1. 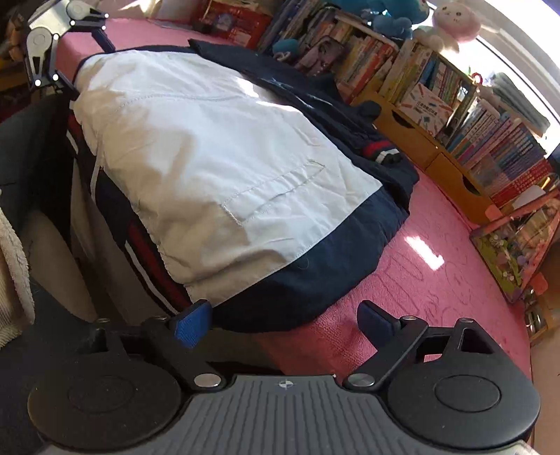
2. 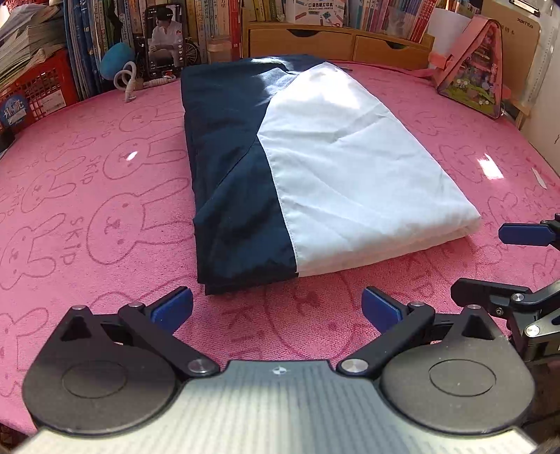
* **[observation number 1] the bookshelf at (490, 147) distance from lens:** 49.2 centimeters
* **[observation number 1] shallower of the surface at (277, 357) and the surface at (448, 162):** the surface at (277, 357)
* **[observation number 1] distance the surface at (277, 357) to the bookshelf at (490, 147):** 71.0 centimeters
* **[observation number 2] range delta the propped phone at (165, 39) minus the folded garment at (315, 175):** 19.5 centimeters
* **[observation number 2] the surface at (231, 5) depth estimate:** 37.5 centimeters
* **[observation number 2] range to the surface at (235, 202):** 14.0 centimeters
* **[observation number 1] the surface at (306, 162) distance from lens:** 24.2 centimeters
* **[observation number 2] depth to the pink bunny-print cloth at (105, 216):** 20.0 centimeters
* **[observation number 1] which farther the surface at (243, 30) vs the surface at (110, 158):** the surface at (243, 30)
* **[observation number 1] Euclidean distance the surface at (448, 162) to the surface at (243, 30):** 73.9 centimeters
